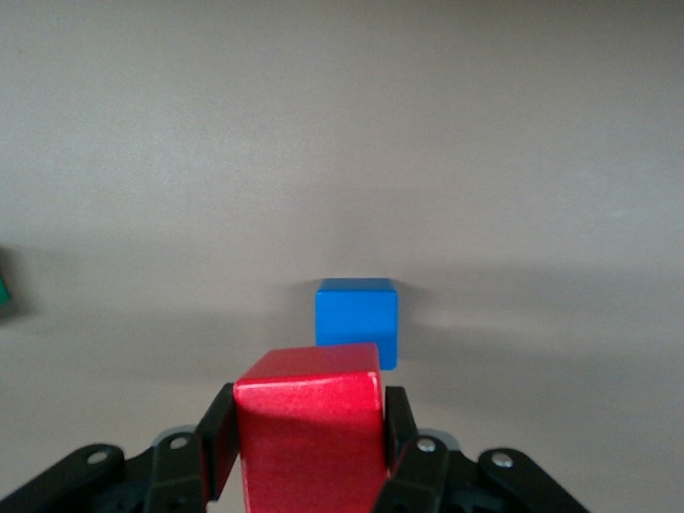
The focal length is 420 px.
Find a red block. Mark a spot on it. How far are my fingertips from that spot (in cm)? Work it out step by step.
Where the fingertips would meet: at (317, 408), depth ≈ 16.4 cm
Red block: at (310, 401), depth ≈ 14.1 cm
Forward = object depth − fingertip depth = 14.1 − 16.4 = -2.3 cm
Right of the fingertips ≈ -0.1 cm
Down from the fingertips ≈ -1.1 cm
Distance = √(forward² + right² + down²) = √((-2.3)² + (-0.1)² + (-1.1)²) = 2.6 cm
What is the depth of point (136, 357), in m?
0.305
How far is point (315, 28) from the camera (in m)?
0.271
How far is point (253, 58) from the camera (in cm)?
27.5
